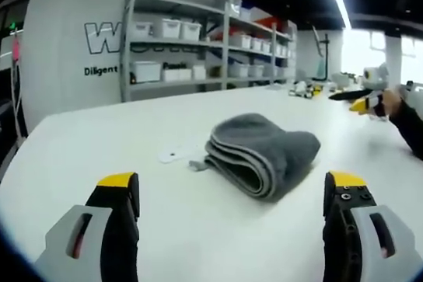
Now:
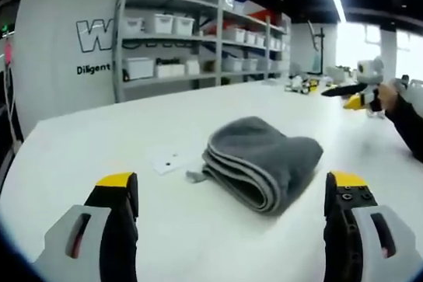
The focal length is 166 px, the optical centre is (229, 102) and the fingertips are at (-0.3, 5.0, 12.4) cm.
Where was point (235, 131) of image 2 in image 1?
[237, 125]
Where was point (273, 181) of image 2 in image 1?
[269, 165]
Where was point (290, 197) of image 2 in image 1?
[287, 184]
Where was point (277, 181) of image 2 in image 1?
[273, 165]
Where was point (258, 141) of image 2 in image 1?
[258, 132]
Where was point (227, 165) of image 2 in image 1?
[228, 152]
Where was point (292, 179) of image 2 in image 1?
[289, 166]
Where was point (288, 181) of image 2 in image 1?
[285, 167]
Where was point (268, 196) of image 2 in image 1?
[264, 180]
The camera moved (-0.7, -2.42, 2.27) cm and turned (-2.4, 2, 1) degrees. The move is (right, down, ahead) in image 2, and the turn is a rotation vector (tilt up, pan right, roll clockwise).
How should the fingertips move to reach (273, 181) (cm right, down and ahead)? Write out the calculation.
Same point in image 1: (269, 165)
Lens distortion: too large to triangulate
Depth ≈ 17.9 cm
Right of the camera ≈ 5.3 cm
Down from the camera ≈ 9.5 cm
From the fingertips = (right, down, depth) - fingertips = (5.3, 9.5, 17.9) - (-0.3, 5.0, 12.4) = (5.6, 4.5, 5.5) cm
Is that point where the fingertips would close? no
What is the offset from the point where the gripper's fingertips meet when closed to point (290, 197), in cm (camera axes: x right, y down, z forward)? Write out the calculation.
Same point in image 1: (287, 184)
Lens distortion: too large to triangulate
Depth ≈ 19.9 cm
Right of the camera ≈ 8.8 cm
Down from the camera ≈ 13.7 cm
From the fingertips = (right, down, depth) - fingertips = (8.8, 13.7, 19.9) - (-0.3, 5.0, 12.4) = (9.1, 8.7, 7.5) cm
Is that point where the fingertips would close? no
